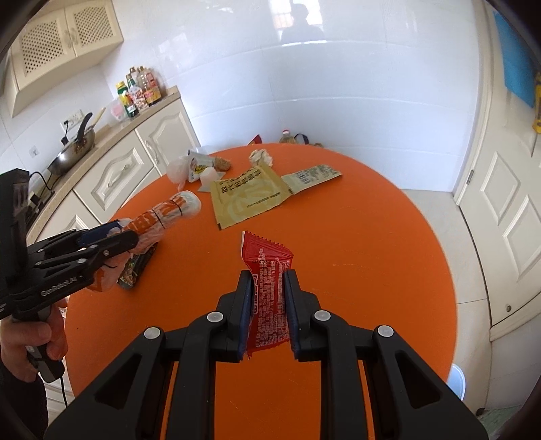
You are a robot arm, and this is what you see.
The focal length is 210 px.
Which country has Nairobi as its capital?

Kenya

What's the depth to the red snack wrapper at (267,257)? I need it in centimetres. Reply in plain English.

The depth is 10.8cm.

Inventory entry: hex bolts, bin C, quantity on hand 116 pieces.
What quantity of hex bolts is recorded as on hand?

The entry records 116 pieces on hand.

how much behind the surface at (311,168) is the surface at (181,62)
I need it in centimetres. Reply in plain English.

I'd say 55.1cm.

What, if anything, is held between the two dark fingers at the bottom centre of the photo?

A crumpled red wrapper with pale markings is between the fingers.

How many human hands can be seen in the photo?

One hand is visible, at the left edge.

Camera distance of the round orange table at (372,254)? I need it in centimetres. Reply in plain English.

Roughly 18.9cm.

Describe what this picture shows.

In a white-tiled kitchen, dark gripper fingers reach over an orange table with a red wrapper between them, while other packets lie on the table and a hand at the left holds another black gripper device.

